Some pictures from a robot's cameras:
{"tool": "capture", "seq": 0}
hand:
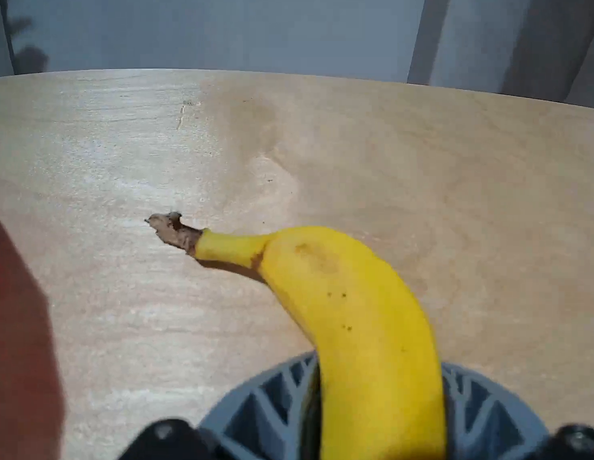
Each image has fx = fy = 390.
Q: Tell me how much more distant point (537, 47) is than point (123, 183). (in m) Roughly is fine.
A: 1.17
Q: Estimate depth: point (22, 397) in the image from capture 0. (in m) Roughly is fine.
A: 0.11
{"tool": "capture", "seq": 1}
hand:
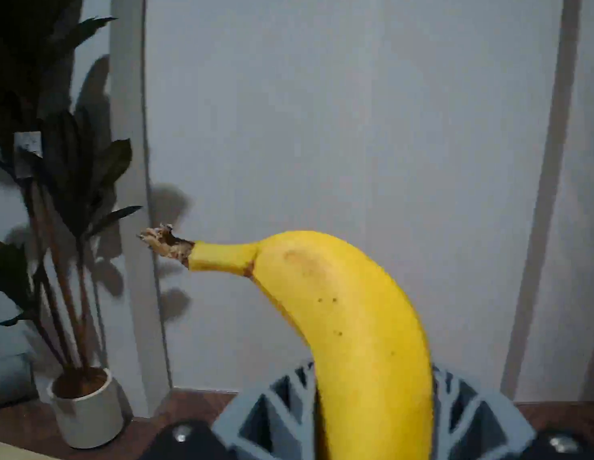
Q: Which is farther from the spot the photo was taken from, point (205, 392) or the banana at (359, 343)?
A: point (205, 392)
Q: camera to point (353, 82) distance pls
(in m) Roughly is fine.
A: 1.26
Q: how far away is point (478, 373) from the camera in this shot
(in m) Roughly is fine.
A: 1.25
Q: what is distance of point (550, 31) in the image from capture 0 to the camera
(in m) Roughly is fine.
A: 1.30
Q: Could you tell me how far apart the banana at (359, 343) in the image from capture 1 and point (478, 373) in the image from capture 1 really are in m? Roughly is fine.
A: 1.39
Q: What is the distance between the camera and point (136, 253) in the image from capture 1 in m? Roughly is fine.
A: 1.41
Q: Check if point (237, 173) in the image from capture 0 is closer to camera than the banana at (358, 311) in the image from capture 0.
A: Nope
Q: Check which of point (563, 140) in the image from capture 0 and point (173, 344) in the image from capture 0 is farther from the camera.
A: point (563, 140) in the image from capture 0
